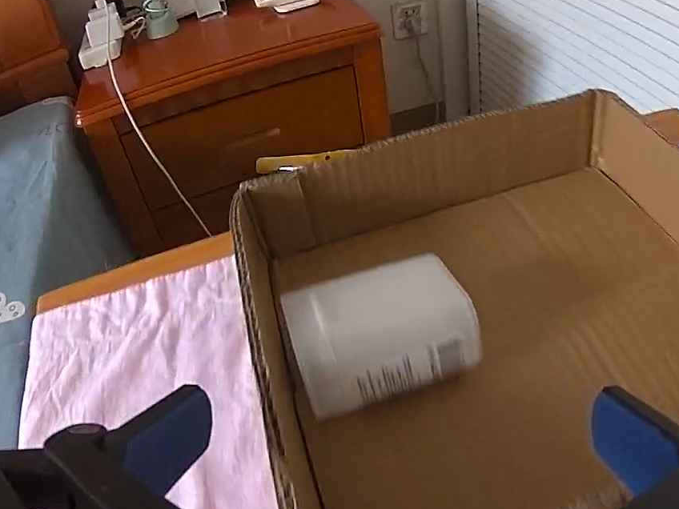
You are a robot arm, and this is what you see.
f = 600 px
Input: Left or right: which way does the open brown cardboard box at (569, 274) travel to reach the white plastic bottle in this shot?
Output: left
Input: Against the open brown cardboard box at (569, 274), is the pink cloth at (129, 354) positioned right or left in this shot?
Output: left
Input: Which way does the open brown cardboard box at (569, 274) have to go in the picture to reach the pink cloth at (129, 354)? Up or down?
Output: down
